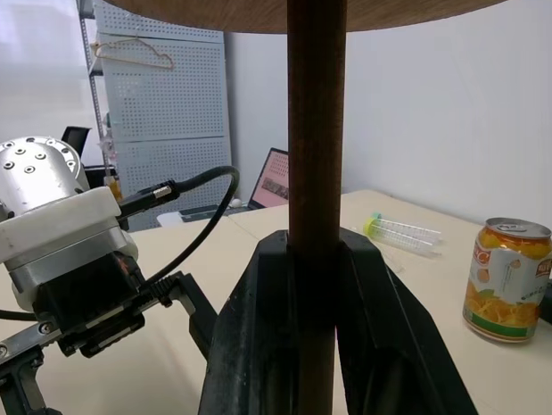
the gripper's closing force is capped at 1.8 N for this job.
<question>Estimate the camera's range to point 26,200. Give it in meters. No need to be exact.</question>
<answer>around 0.20m</answer>
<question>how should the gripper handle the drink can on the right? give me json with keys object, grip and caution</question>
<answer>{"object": "drink can", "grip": "close gently around the middle of the side and keep it upright", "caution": "don't squeeze hard, the thin metal could dent"}</answer>
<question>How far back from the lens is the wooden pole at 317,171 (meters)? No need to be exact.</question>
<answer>around 0.07m</answer>
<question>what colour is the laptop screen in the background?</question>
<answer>it's mostly pink.</answer>
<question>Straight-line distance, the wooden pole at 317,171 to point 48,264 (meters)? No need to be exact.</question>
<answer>around 0.13m</answer>
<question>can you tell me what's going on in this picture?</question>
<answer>a black gripper is holding a brown pole under a round wooden disc, with a robot arm on the left and a laptop, a drink can and a clear plastic item on the pale table.</answer>
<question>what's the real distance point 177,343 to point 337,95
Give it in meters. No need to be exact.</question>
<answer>around 0.32m</answer>
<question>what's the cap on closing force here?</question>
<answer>1.8 N</answer>
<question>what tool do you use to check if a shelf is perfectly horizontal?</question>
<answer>a spirit level</answer>
